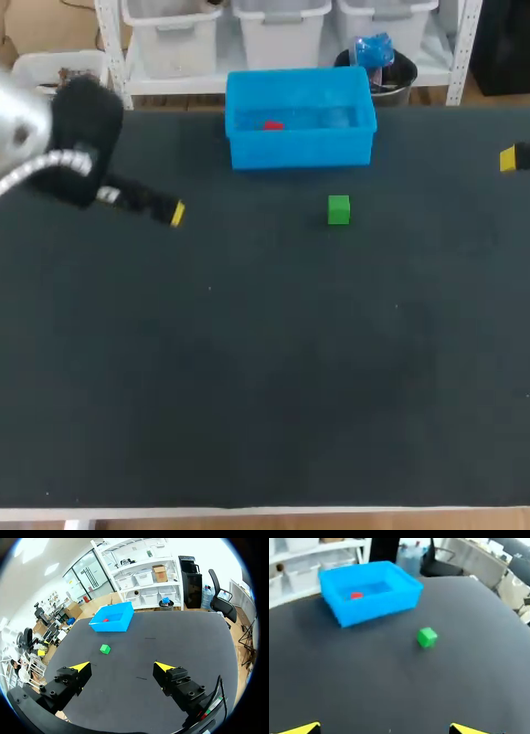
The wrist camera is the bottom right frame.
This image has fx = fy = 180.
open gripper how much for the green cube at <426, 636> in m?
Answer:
0.048 m wide.
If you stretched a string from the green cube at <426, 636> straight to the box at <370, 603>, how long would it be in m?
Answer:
That's roughly 0.141 m.
